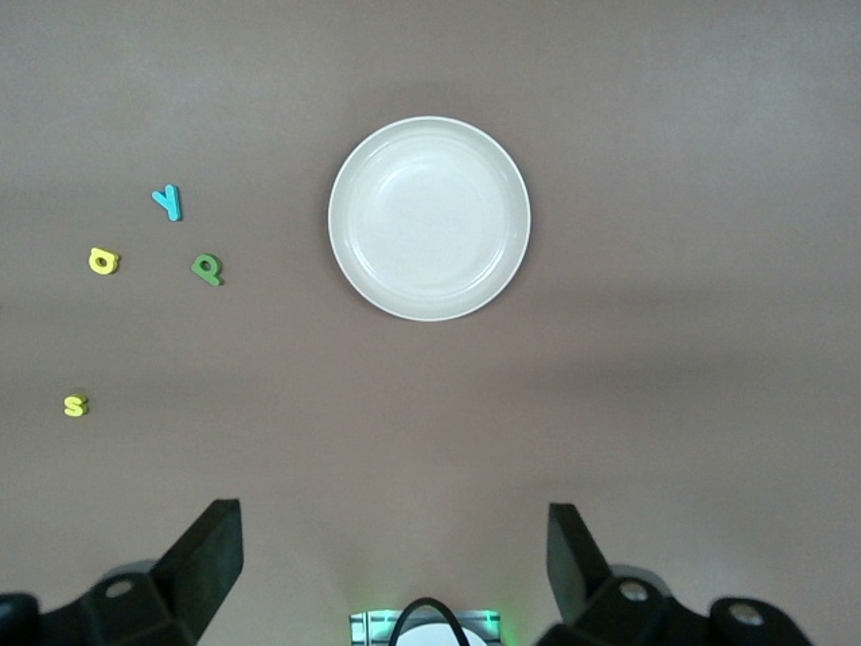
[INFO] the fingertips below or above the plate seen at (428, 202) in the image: below
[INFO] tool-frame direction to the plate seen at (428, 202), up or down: up
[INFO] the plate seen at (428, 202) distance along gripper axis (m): 0.378
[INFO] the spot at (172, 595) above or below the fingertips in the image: below
